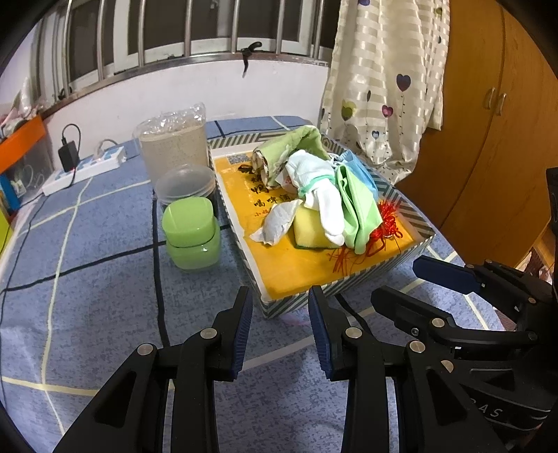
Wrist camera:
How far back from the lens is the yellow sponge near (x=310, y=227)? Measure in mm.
220 millimetres
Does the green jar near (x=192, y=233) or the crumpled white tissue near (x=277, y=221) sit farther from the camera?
the crumpled white tissue
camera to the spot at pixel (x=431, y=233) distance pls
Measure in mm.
224 millimetres
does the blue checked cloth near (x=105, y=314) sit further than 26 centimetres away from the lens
no
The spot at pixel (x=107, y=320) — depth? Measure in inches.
5.9 inches
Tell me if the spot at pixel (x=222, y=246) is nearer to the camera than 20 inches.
yes
